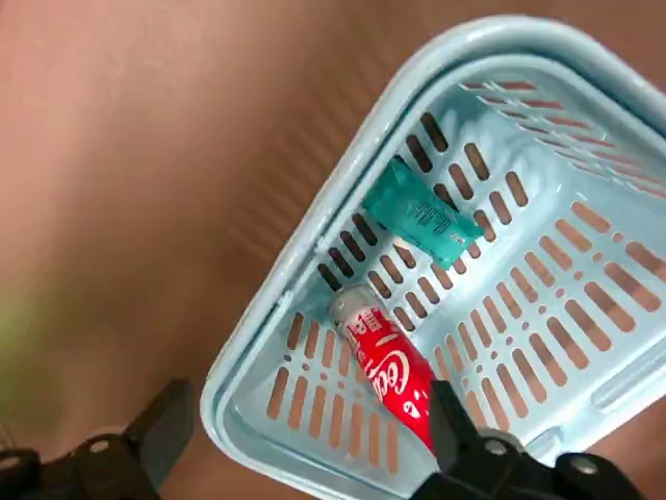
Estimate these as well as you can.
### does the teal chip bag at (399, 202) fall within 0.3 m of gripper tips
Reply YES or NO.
YES

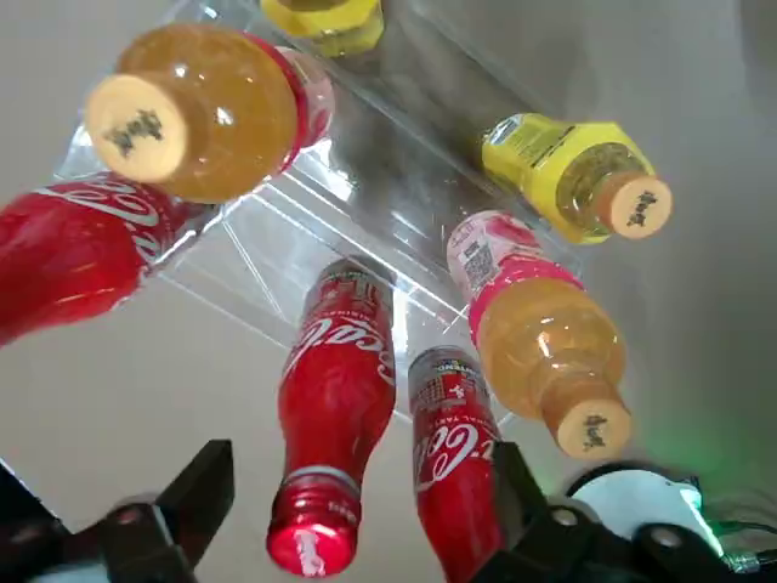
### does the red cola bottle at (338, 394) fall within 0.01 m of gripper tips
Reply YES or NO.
NO

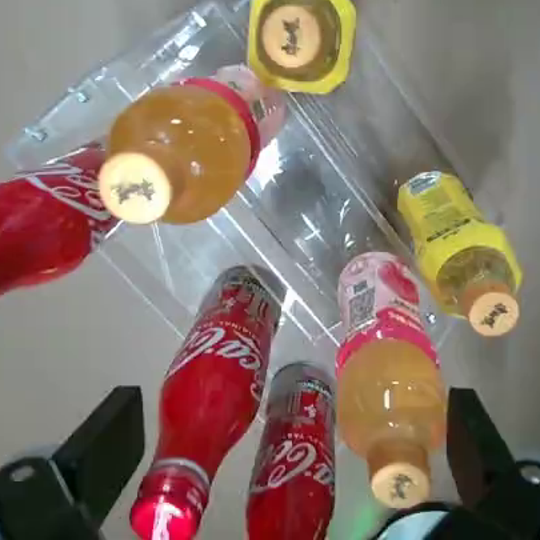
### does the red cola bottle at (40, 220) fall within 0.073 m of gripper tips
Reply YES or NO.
NO

